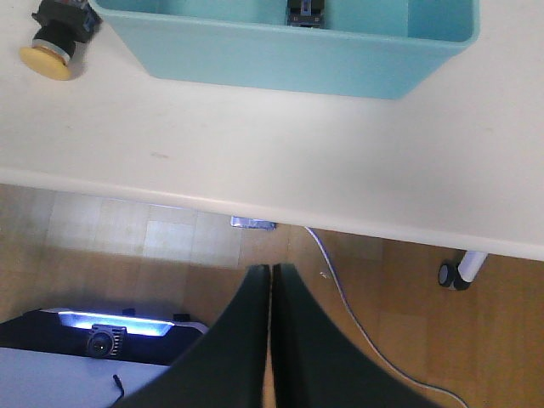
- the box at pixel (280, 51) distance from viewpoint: 27.7 centimeters.
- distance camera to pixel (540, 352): 108.9 centimeters.
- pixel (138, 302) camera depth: 104.1 centimeters.
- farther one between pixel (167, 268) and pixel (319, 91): Pixel (167, 268).
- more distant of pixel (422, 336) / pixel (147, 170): Pixel (422, 336).
